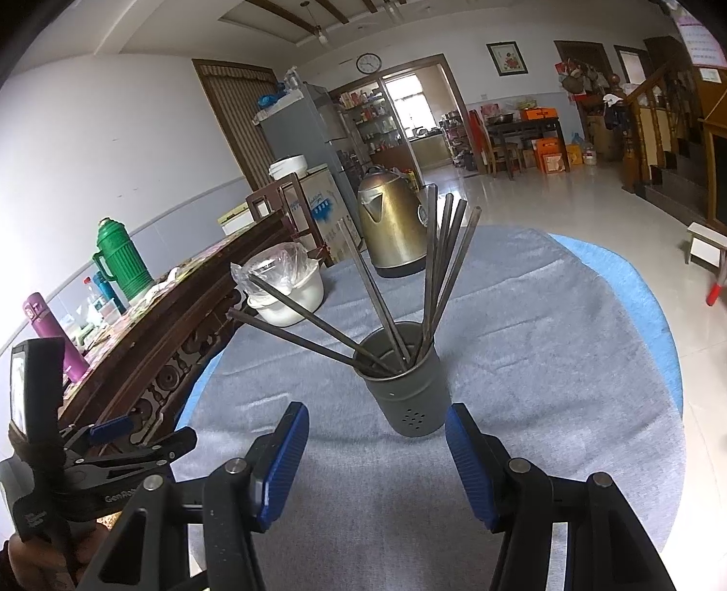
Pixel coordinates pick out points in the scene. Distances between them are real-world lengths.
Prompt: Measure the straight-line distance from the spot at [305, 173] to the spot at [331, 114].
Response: 1.36 meters

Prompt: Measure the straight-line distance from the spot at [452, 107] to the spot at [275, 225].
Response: 4.29 meters

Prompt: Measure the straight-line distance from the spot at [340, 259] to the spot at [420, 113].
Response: 3.31 meters

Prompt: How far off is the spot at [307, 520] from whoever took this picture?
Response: 0.24 meters

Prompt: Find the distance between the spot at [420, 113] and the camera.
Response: 4.07 meters

